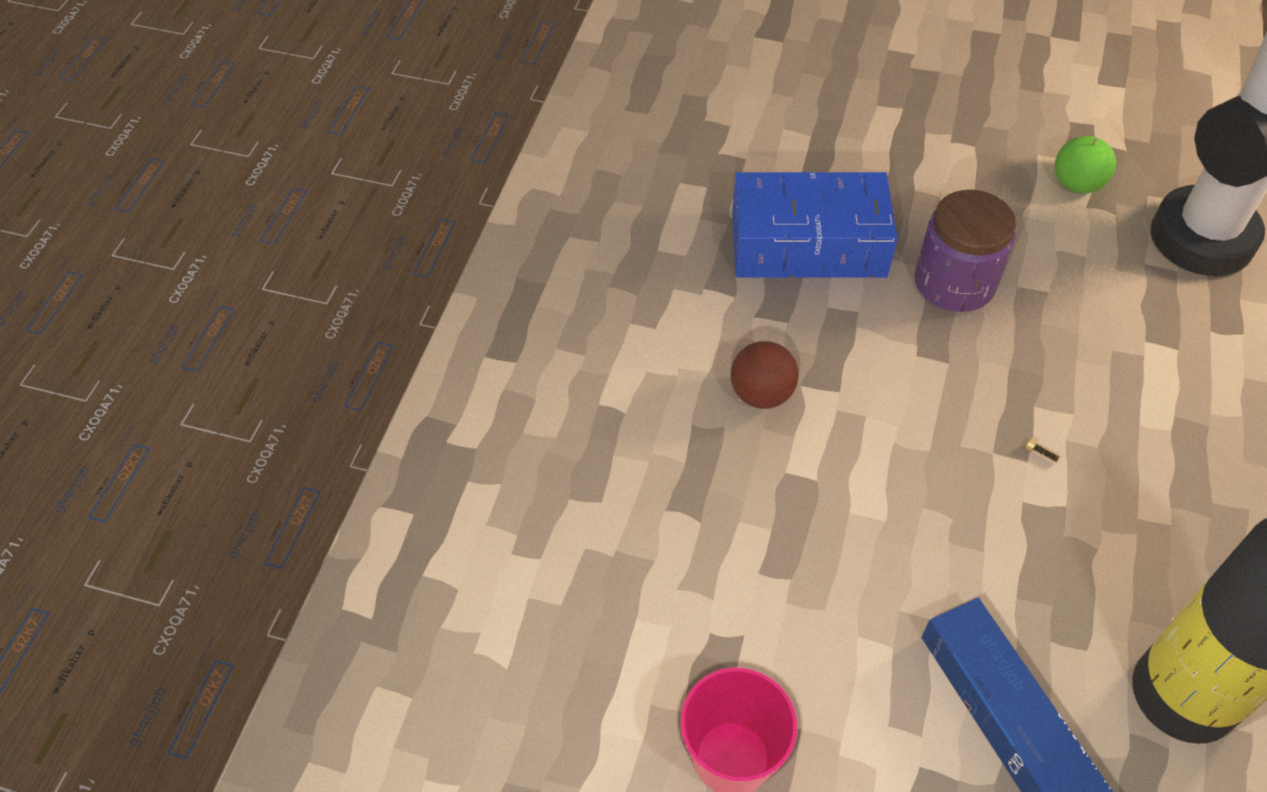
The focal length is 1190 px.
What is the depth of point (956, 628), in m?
1.007
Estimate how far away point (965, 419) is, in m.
1.176
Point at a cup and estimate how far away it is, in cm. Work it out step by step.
Location: (737, 729)
Edges: (694, 686), (776, 769)
Size in the image = sqrt((776 - 694)^2 + (769 - 686)^2) = 117 px
Real size: about 9.8 cm
Distance from the camera = focal length * real size / size in the image = 1190 * 9.8 / 117 = 99.7 cm
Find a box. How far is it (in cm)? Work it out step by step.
Location: (813, 225)
Edges: (732, 225), (895, 225)
Size in the image = 895 - 732 = 163 px
Real size: about 16.9 cm
Distance from the camera = focal length * real size / size in the image = 1190 * 16.9 / 163 = 123.4 cm
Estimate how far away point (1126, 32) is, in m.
1.515
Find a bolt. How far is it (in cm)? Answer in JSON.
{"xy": [1039, 448], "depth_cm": 114.5}
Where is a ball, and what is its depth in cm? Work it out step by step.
Location: (764, 374)
Edges: (740, 350), (788, 398)
Size in the image = sqrt((788 - 740)^2 + (398 - 350)^2) = 68 px
Real size: about 6.5 cm
Distance from the camera = focal length * real size / size in the image = 1190 * 6.5 / 68 = 113.8 cm
